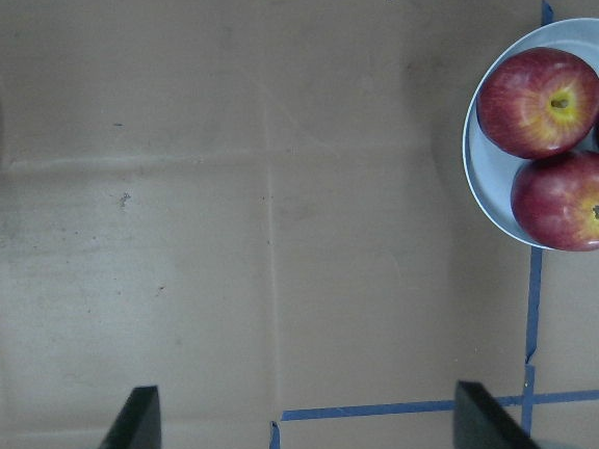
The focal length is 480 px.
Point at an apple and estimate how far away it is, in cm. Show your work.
Pixel: (538, 102)
Edge pixels: (537, 47), (537, 158)
Apparent size = 158 − 47 = 111 px
Real size ≈ 7.8 cm
Distance = focal length × real size ÷ apparent size = 480 × 7.8 ÷ 111 = 33.7 cm
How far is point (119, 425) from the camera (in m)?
0.12
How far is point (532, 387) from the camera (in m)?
0.45
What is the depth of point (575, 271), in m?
0.43
